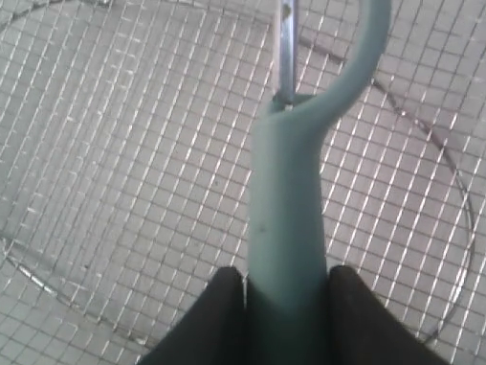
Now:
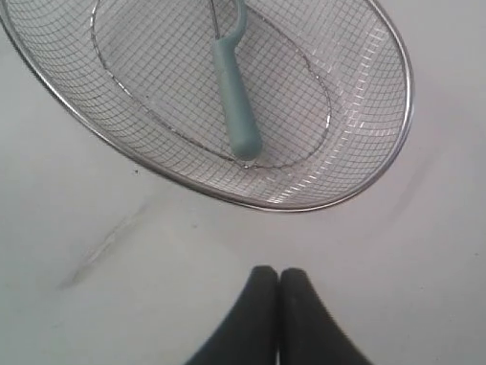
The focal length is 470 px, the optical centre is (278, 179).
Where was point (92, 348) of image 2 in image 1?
out of view
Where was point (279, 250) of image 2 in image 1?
out of view
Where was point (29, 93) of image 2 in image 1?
out of view
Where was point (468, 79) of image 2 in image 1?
out of view
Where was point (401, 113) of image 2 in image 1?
out of view
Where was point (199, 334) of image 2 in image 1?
out of view
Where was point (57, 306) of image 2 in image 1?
out of view
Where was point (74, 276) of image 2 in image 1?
out of view
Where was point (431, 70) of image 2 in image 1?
out of view
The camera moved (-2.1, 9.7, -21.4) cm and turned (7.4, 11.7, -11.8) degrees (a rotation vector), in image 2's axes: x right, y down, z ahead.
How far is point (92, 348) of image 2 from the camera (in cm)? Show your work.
Same point in image 1: out of view, so can't triangulate
Depth by eye: about 32.6 cm
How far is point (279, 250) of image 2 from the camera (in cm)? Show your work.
Same point in image 1: out of view, so can't triangulate
Depth by eye: about 36.1 cm
